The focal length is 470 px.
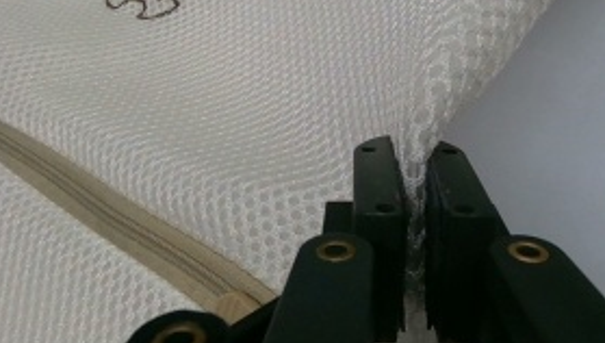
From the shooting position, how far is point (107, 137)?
0.639 ft

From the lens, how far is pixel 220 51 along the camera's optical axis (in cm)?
20.9

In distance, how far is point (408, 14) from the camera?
0.549 ft

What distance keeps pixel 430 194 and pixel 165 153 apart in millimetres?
121

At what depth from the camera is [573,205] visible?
5.76 inches

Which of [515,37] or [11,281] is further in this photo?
[11,281]

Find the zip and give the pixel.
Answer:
[68,194]

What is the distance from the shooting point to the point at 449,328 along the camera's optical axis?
78 mm

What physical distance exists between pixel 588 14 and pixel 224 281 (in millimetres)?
181

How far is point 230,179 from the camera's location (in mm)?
161

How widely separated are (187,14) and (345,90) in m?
0.095

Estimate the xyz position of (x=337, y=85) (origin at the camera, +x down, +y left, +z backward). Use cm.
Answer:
(-3.2, -1.3, -17.6)

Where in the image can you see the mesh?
(415, 118)

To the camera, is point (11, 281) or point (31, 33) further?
point (31, 33)

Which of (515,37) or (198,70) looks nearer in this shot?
(515,37)

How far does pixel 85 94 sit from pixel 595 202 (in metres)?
0.208

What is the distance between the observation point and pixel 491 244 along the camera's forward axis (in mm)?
70

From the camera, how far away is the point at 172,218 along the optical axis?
0.161 meters

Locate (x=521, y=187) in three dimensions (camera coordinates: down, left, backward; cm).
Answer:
(0.6, -7.5, -15.5)
